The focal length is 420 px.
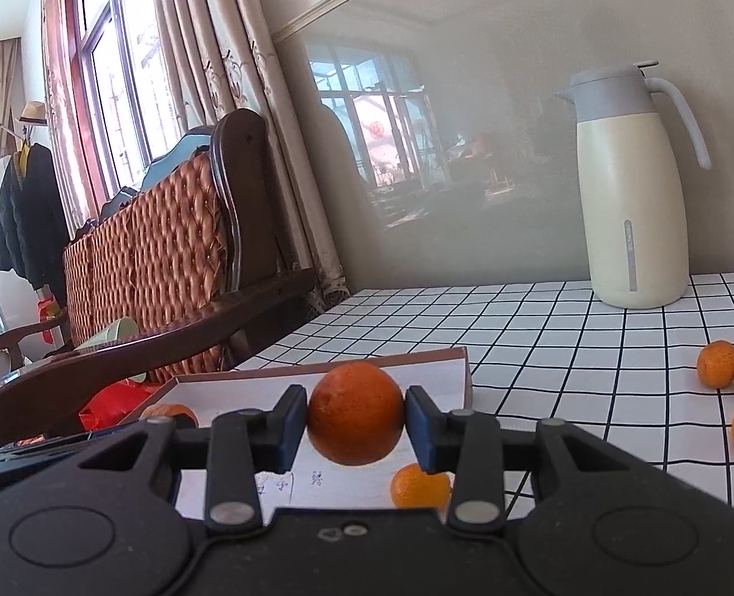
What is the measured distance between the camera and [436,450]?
0.094 meters

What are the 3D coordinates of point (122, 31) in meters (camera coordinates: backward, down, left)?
(-1.227, -1.097, 0.997)

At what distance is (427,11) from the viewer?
21.11 inches

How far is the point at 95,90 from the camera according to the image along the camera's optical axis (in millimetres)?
1585

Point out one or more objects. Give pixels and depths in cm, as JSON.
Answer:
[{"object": "cream thermos jug", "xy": [637, 190], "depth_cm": 35.7}, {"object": "small orange", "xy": [420, 486], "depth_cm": 22.0}, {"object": "worktop", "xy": [562, 341], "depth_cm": 39.2}]

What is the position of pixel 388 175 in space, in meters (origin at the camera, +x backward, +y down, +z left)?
(-0.697, -0.210, -0.037)

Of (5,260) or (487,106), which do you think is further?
(5,260)

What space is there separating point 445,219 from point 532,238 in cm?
14.9

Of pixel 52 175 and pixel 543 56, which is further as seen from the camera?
pixel 52 175

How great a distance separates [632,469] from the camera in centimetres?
6.2

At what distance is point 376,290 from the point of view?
74.4 cm

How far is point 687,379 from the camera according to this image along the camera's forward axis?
0.260 meters

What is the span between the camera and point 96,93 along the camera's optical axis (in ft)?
5.225

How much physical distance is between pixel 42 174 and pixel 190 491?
2301 millimetres

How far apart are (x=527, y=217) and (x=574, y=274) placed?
109 millimetres

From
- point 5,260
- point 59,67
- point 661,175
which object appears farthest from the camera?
point 5,260

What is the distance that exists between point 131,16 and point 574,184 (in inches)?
67.55

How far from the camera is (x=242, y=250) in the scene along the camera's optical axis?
0.708m
